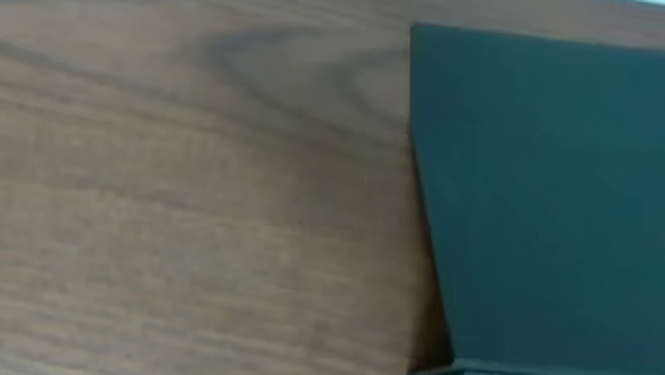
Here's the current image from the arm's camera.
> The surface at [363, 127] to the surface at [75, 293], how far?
Approximately 21.4 cm
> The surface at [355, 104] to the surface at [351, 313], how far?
Approximately 14.1 cm
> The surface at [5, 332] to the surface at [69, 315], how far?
Approximately 3.8 cm
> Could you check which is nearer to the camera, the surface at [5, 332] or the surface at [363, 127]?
The surface at [5, 332]
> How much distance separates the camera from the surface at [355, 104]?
Approximately 46.3 cm
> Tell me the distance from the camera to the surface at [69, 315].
Approximately 38.2 cm
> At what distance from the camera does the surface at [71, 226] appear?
Approximately 39.9 cm
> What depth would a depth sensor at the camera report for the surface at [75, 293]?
Approximately 38.7 cm
